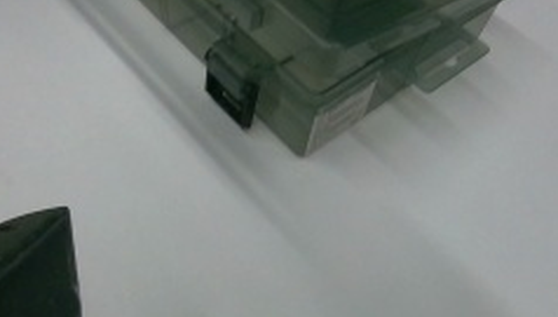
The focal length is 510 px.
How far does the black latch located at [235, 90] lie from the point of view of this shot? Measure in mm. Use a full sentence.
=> The camera is separated from the black latch located at [235, 90] by 201 mm.
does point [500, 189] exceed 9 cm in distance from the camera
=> yep
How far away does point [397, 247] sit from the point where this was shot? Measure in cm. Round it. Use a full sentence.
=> The camera is separated from point [397, 247] by 20 cm.
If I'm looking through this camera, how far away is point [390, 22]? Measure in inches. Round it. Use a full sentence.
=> Point [390, 22] has a depth from the camera of 8 in.
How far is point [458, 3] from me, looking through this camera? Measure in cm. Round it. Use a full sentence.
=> In camera coordinates, point [458, 3] has a depth of 21 cm.
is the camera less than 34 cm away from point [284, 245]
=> yep
